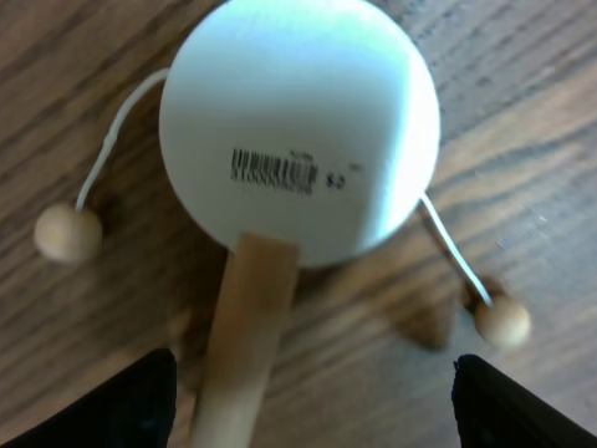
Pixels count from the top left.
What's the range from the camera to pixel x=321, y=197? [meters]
0.074
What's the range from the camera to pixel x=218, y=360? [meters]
0.082
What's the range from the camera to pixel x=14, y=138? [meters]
0.083
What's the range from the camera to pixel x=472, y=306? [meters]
0.096
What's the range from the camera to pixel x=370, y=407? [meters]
0.109
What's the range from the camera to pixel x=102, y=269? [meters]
0.094
